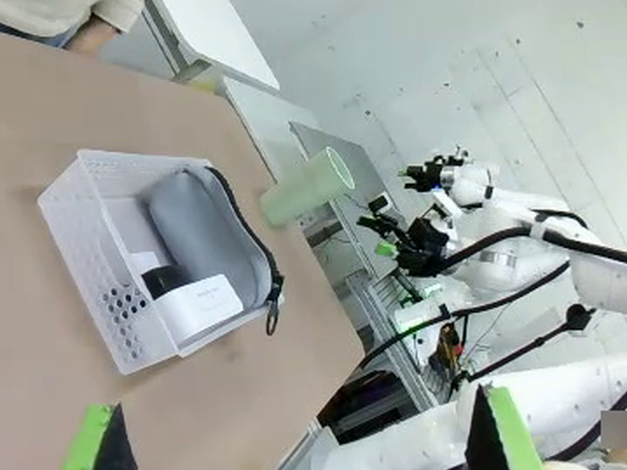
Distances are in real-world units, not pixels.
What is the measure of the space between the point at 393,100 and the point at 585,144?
116.4 cm

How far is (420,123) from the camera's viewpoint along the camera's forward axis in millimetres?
3664

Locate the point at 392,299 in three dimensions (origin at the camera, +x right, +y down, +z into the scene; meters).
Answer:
(0.307, 0.249, 2.420)

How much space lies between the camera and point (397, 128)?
371.4 cm

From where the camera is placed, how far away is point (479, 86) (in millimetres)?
3517

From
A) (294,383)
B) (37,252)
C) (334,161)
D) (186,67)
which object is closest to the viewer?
(37,252)

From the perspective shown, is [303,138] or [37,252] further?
[303,138]

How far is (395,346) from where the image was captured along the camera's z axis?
217.5 cm

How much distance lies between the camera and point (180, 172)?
29.27 inches

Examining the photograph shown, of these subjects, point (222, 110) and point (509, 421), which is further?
point (222, 110)

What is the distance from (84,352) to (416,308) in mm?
1851

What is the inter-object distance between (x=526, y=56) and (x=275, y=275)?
314.1 centimetres

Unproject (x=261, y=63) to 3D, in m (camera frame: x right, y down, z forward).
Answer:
(-0.143, -0.480, 1.716)

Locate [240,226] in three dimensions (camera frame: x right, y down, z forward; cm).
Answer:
(-8.7, -1.0, 74.2)

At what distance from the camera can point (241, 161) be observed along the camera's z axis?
1150 mm

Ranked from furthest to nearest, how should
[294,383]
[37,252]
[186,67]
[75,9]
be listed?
[186,67] > [294,383] > [75,9] > [37,252]

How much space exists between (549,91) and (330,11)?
142.2 cm

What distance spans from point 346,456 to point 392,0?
320.8cm

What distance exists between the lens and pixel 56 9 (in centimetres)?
72.8

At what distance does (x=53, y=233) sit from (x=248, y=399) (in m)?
0.313

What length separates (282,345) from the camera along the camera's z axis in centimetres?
89.7

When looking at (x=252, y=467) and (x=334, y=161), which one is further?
(x=334, y=161)

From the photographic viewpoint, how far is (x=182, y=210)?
0.737 meters
